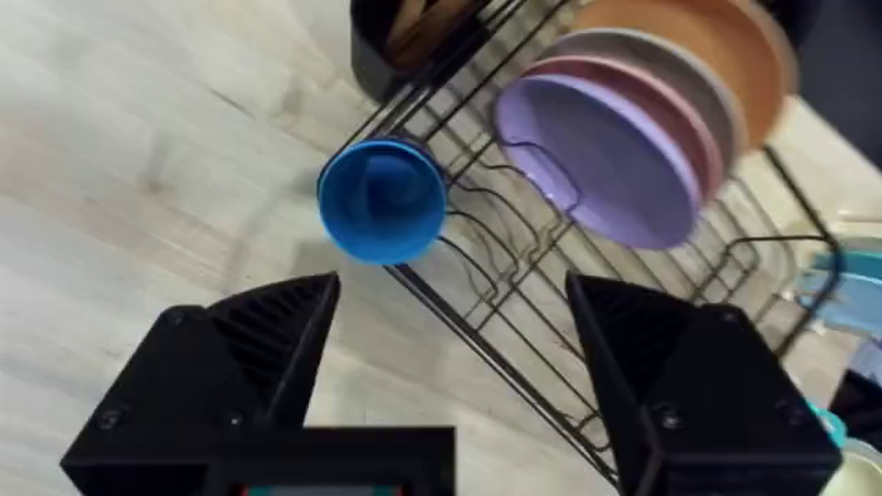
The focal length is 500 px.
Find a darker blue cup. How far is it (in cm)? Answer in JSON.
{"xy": [381, 183], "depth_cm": 39.0}
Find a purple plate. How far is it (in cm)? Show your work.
Position in the image: (604, 163)
Endpoints: (506, 87), (692, 227)
Size in pixels = √((692 - 506)² + (227 - 87)²) = 233 px
Actual size ≈ 18.1 cm
Depth = focal length × actual size / size in pixels = 500 × 18.1 / 233 = 38.8 cm
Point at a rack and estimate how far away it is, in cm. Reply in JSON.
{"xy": [485, 280], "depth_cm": 48.8}
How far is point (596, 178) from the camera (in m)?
0.451
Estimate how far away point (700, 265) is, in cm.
57.3
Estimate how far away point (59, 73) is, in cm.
37.1
